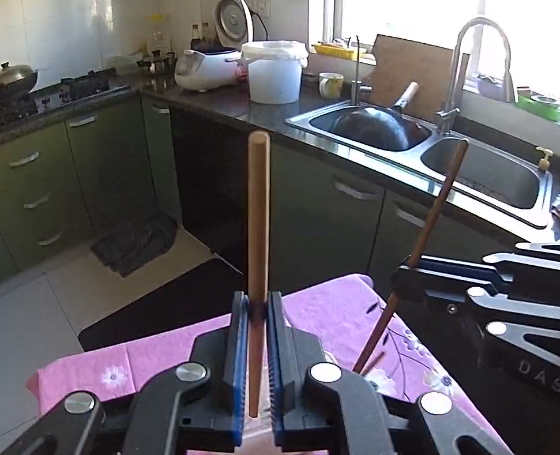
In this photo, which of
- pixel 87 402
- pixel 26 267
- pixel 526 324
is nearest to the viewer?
pixel 87 402

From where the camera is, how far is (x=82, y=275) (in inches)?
63.36

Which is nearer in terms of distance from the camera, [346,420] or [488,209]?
[346,420]

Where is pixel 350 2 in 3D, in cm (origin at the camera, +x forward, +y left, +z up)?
(135.5, -34.0, 101.2)

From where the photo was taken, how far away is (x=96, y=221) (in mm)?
1713

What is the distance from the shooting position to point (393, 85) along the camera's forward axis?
1209mm

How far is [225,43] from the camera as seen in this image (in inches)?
60.10

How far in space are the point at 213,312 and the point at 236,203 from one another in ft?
1.567

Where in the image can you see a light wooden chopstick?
(259,208)

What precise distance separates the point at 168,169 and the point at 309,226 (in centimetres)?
89.6

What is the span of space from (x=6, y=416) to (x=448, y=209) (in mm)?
1648

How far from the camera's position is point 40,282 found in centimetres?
152.5

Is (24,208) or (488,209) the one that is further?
(24,208)

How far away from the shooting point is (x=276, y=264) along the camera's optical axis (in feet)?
4.465

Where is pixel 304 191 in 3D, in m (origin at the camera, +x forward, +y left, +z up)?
(1.072, -0.074, 0.110)

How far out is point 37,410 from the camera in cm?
98.6

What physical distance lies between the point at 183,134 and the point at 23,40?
117.7 cm

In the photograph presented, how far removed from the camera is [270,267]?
140.1 cm
